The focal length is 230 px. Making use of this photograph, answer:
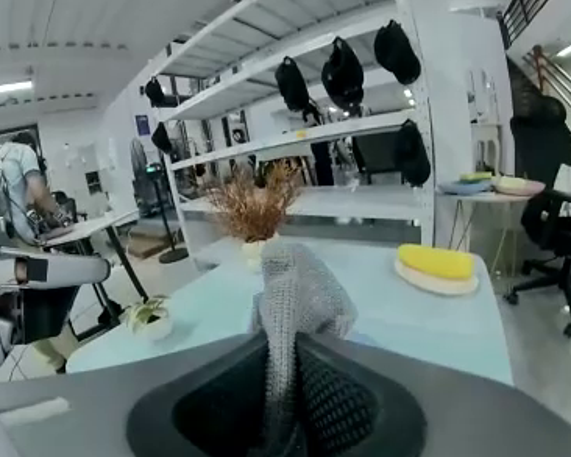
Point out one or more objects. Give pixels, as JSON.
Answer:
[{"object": "grey mesh cloth", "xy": [294, 286]}]

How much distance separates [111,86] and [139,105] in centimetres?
113.7

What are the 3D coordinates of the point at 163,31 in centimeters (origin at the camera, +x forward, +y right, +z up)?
(216.0, -152.2, 241.7)

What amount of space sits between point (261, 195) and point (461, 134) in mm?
1230

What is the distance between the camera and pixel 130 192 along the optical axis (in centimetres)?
398.8

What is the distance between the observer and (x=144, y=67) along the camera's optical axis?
2.752 meters

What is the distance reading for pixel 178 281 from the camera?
2.095 meters

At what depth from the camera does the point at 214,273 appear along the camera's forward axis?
60.6 centimetres

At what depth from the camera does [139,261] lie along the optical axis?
2680 mm

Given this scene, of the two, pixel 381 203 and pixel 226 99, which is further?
pixel 226 99

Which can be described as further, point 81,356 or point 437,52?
point 437,52

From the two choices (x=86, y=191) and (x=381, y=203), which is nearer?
(x=381, y=203)

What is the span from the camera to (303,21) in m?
1.327

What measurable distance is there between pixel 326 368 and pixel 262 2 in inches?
65.71

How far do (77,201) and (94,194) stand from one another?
0.339 m

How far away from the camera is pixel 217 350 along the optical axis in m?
0.085

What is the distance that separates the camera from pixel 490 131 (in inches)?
96.72

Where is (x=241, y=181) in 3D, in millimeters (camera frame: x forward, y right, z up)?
(497, -96, 101)
